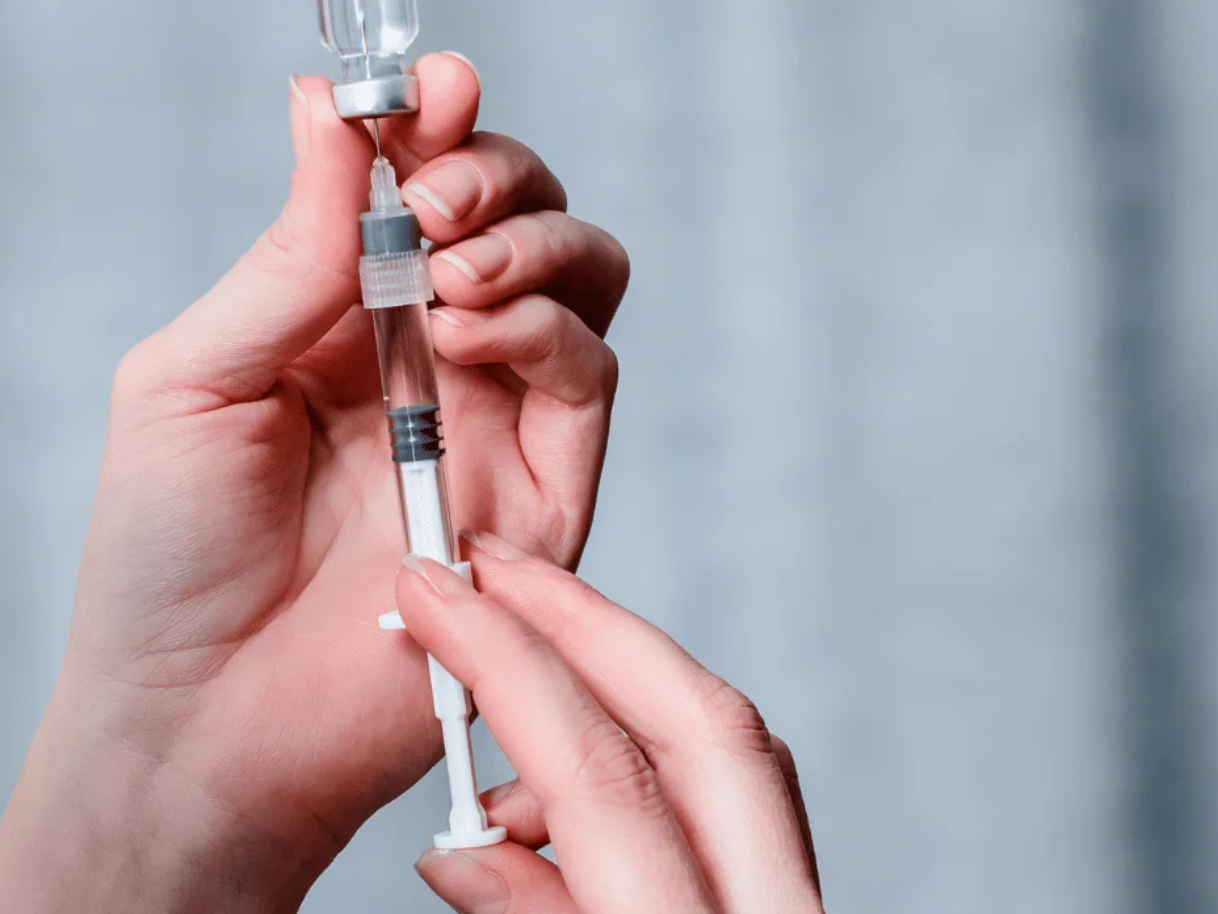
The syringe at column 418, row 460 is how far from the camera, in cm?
40.1 centimeters
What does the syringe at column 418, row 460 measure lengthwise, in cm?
11.5 centimeters
